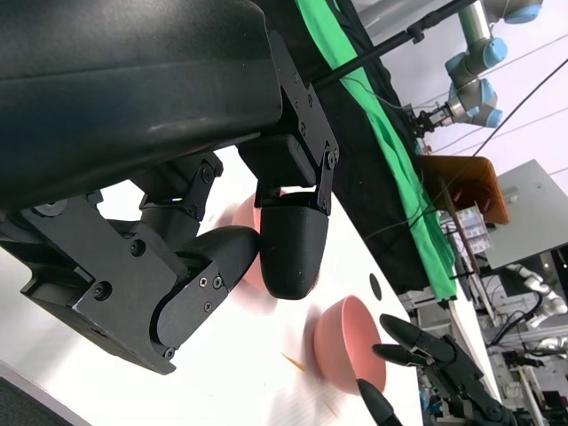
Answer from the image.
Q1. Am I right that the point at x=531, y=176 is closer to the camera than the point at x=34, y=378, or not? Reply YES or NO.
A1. NO.

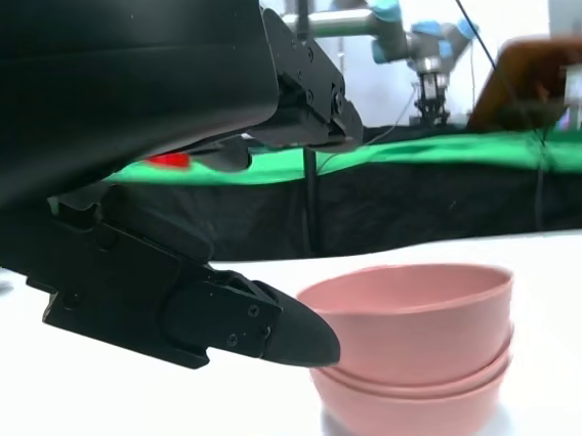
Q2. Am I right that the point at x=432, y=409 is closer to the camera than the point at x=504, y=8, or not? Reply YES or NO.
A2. YES.

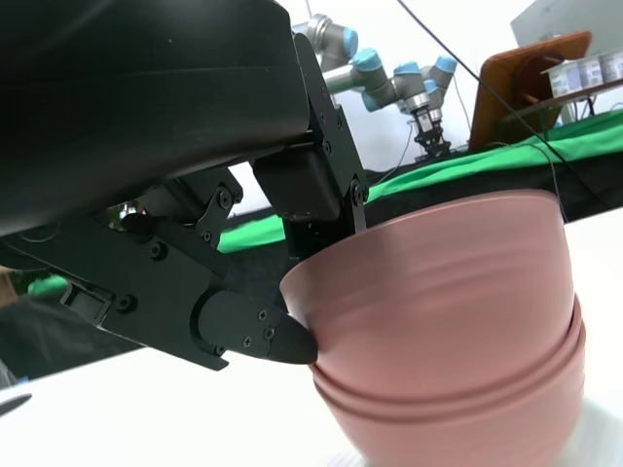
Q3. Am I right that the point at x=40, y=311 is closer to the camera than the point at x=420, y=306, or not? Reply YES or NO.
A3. NO.

